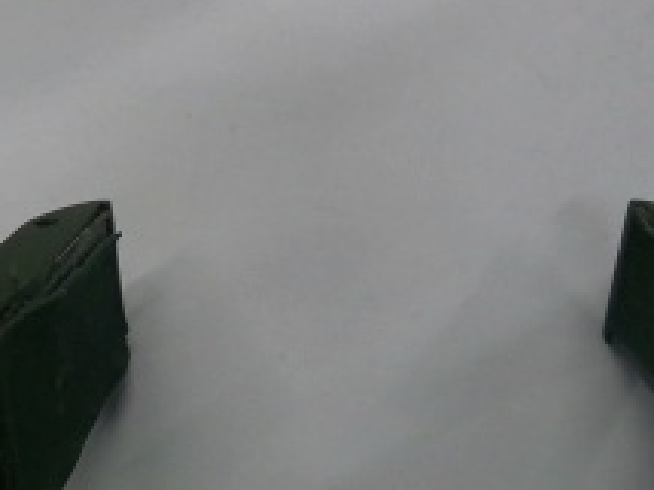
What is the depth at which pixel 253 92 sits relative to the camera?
127mm

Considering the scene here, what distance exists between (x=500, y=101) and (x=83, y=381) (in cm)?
9.0

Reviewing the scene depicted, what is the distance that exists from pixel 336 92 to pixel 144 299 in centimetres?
5.3

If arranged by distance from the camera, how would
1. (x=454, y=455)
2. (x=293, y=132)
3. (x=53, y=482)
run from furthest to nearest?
(x=293, y=132) > (x=454, y=455) > (x=53, y=482)

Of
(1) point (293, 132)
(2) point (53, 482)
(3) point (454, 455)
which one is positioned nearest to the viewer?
(2) point (53, 482)

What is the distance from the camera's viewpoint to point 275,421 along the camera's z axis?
0.099 m

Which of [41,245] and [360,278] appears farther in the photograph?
[360,278]

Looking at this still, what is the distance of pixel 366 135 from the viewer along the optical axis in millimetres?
123

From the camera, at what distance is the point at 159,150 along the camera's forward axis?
12.1cm

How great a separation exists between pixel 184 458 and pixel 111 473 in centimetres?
1.1

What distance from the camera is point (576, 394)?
0.333 feet

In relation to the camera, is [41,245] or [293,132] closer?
[41,245]

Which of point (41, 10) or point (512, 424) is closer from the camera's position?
point (512, 424)

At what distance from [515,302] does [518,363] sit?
1.0cm

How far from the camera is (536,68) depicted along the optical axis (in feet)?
0.427

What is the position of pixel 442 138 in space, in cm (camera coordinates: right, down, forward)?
(2.1, -2.0, 12.3)

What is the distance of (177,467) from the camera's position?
3.79 inches

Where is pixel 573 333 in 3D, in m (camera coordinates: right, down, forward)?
(0.040, 0.014, 0.106)

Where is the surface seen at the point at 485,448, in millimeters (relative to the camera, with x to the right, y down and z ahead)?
(23, 30, 98)

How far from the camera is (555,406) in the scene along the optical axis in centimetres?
10.1

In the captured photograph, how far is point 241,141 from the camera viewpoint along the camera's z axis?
4.81 inches

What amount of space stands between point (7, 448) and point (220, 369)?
0.142 ft
